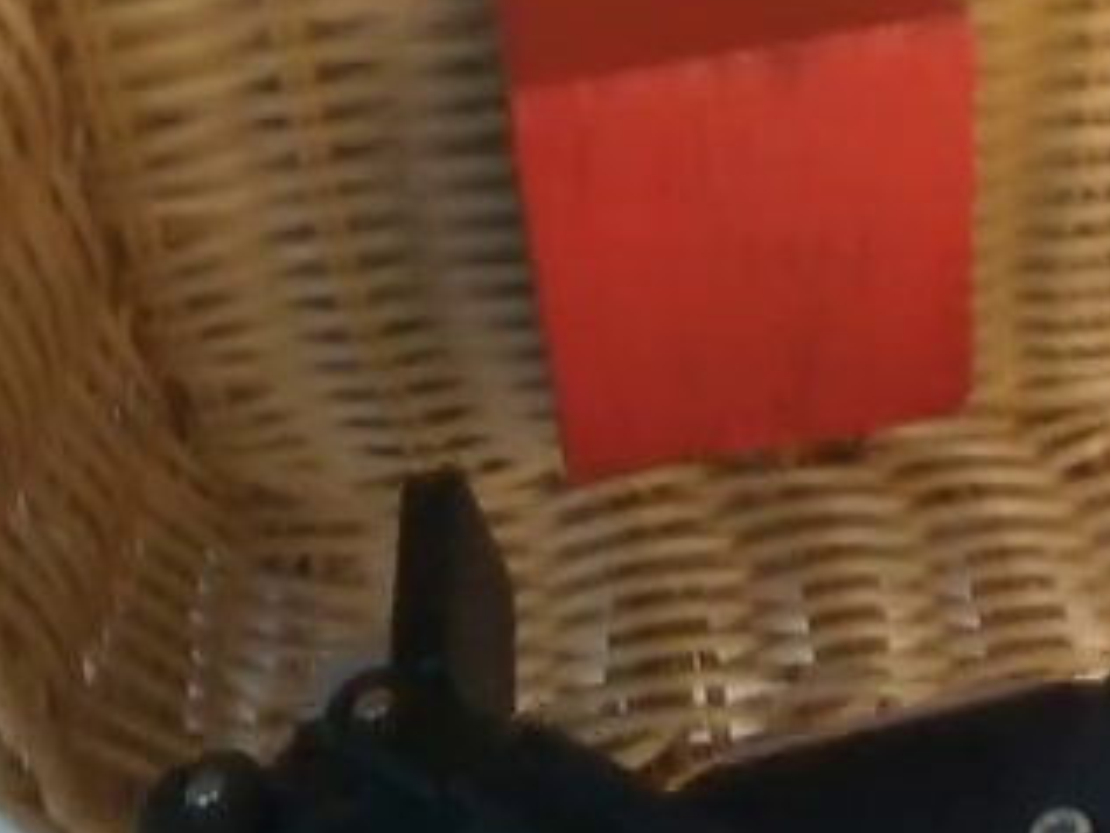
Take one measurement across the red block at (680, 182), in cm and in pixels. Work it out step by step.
Actual span ≈ 4.9 cm
Edge pixels: (522, 205), (973, 140)
Span in pixels = √((973 − 522)² + (205 − 140)²) = 456 px
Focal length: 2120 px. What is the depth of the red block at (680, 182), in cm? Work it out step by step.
Distance = focal length × actual span / span in pixels = 2120 × 4.9 / 456 = 22.8 cm
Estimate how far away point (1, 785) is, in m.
0.286
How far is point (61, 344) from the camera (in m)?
0.284
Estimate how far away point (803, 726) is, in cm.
29.9
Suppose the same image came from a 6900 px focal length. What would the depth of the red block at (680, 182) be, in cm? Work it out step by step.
Distance = focal length × actual span / span in pixels = 6900 × 4.9 / 456 = 74.1 cm
